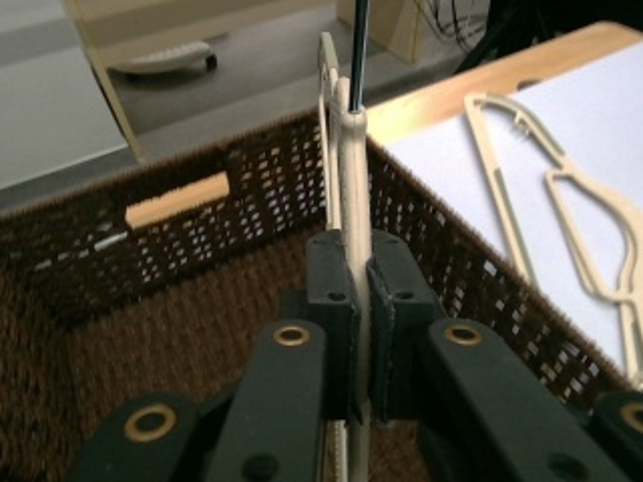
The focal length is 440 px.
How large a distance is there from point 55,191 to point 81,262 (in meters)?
1.268

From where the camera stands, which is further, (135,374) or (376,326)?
(135,374)

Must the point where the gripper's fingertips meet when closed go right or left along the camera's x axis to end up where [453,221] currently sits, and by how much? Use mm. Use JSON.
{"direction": "right", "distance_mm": 68}

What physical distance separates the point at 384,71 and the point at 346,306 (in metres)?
1.883

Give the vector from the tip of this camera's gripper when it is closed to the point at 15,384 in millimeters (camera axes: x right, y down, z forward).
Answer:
(-173, 71, 117)

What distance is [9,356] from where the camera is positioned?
23.6cm

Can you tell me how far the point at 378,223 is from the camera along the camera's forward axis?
332 millimetres

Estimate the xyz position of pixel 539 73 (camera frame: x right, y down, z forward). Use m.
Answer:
(0.302, -0.233, 0.611)

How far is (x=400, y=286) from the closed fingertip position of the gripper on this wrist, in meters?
0.031

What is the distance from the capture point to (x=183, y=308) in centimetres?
35.2

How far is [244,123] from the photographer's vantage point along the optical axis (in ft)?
5.229

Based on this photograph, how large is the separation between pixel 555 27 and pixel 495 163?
51.37 inches

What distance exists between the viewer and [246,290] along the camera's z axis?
1.186 feet

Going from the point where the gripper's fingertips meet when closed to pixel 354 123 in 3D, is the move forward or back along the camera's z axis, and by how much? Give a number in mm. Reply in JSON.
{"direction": "back", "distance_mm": 20}

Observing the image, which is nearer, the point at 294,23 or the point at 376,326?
the point at 376,326

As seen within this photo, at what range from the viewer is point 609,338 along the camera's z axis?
1.088 feet

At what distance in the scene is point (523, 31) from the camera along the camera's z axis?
5.042ft

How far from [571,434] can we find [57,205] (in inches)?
12.19

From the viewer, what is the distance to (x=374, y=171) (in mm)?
309

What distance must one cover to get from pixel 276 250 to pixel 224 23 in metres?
1.231

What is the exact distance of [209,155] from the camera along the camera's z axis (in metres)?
0.312

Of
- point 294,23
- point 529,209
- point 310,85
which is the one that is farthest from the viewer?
point 294,23

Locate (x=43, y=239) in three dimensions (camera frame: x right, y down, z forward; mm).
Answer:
(-189, -1, 289)

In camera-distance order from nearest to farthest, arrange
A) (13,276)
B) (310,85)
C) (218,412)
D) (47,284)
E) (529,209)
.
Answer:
1. (218,412)
2. (13,276)
3. (47,284)
4. (529,209)
5. (310,85)

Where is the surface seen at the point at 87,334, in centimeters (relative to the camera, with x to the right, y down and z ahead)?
(-18.6, 7.4, 33.8)

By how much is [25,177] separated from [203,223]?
4.123 ft

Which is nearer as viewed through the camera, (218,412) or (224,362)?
(218,412)
